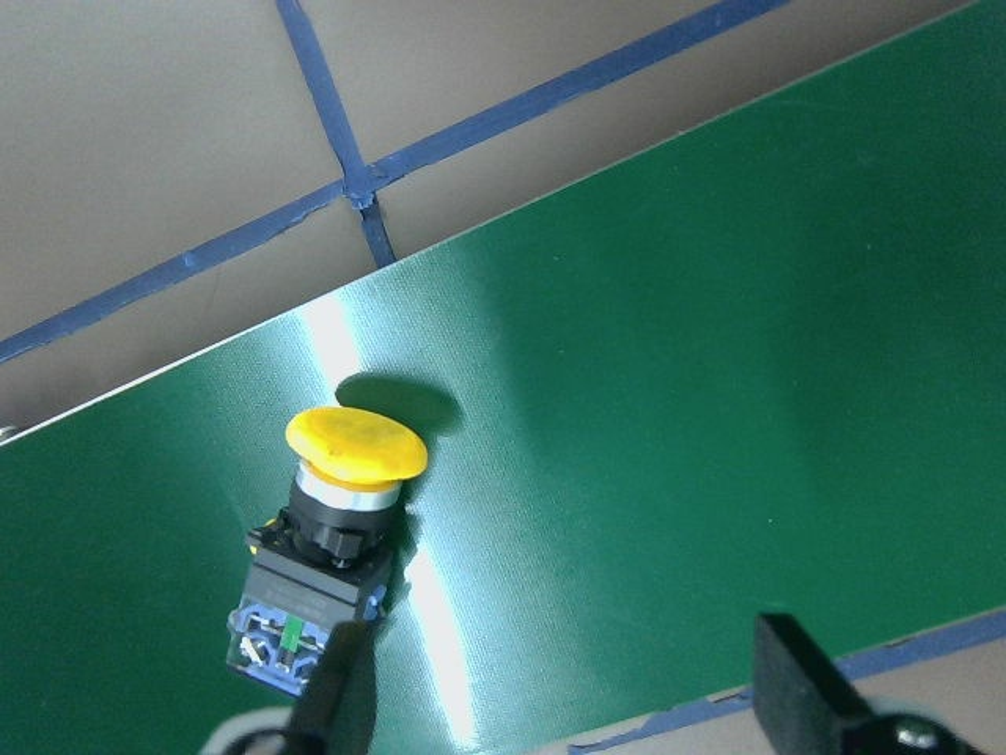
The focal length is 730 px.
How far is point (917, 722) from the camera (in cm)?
10.4
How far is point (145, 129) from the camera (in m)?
0.29
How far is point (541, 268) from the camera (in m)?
0.20
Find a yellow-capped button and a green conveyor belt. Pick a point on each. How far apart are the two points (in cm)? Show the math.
Yellow-capped button: pixel (354, 449), depth ≈ 20.2 cm
Green conveyor belt: pixel (660, 362), depth ≈ 20.2 cm
Difference across the image ≈ 8.8 cm
Depth difference = 20.2 − 20.2 = 0.0 cm
Distance = √(difference across the image² + depth difference²) = √(8.8² + 0.0²) = 8.8 cm
